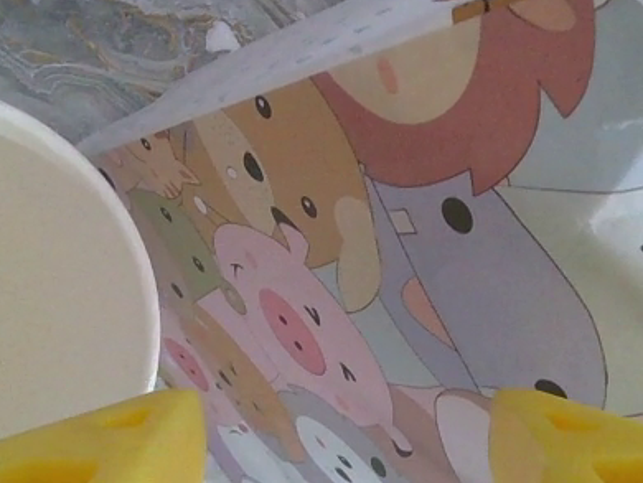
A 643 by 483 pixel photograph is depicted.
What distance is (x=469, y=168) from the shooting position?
0.337 ft

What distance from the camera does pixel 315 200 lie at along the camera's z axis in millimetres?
142

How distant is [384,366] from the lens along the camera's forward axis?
0.518 feet

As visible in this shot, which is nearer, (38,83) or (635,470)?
(635,470)

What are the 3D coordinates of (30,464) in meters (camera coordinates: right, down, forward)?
(-0.032, 0.024, 0.073)

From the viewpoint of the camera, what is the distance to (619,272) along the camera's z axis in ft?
0.302

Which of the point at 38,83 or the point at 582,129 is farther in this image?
the point at 38,83

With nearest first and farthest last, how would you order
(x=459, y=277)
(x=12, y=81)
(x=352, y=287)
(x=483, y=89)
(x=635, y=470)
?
(x=635, y=470) → (x=483, y=89) → (x=459, y=277) → (x=352, y=287) → (x=12, y=81)

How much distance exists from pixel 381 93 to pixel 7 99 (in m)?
0.223

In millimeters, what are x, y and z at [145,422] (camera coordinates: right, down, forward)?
(-21, 22, 81)

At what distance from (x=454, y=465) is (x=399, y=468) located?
1.04 inches

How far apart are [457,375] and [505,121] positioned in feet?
0.208

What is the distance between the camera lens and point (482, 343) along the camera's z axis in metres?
0.125

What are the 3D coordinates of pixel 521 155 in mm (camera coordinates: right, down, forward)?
(30, -13, 94)

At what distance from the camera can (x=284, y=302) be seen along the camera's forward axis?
17.9cm

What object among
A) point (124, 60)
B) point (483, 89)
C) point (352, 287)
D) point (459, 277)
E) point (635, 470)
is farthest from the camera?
point (124, 60)

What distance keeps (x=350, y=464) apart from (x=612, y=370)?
120mm

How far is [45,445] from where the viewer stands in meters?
0.075

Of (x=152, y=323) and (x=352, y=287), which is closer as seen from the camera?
(x=152, y=323)

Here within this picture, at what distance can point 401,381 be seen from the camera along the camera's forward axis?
0.156 metres

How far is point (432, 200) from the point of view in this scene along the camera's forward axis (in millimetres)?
113

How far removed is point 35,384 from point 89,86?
17.4 cm
